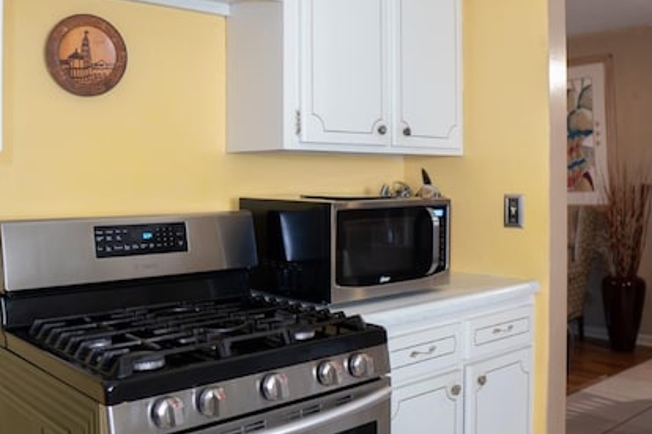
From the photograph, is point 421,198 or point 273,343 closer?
point 273,343

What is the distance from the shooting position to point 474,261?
9.10 ft

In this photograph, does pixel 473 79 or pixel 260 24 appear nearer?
pixel 260 24

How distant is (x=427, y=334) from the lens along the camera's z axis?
218 cm

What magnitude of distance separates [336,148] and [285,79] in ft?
0.98

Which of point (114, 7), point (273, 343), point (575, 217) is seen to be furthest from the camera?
point (575, 217)

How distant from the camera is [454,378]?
2267 millimetres

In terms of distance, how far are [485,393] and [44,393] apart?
141 centimetres

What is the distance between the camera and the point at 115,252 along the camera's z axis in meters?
1.93

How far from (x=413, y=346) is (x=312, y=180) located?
0.77m

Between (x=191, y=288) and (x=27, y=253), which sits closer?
(x=27, y=253)

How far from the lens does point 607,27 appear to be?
520cm

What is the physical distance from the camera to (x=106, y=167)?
205 cm

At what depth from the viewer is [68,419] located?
145 cm

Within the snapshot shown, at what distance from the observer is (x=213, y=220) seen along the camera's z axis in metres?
2.16

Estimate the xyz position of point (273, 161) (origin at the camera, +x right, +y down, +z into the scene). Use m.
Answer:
(-0.18, -0.19, 2.49)

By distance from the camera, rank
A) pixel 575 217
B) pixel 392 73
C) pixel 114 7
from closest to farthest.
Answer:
1. pixel 114 7
2. pixel 392 73
3. pixel 575 217

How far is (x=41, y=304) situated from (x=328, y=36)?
1.16 metres

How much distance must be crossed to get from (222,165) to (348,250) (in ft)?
1.71

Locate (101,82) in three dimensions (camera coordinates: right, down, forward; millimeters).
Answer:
(-635, -381, 2010)

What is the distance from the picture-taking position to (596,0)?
4418 millimetres

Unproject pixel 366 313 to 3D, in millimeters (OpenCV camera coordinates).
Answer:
(112, 272, 2060)

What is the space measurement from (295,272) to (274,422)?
2.18 feet
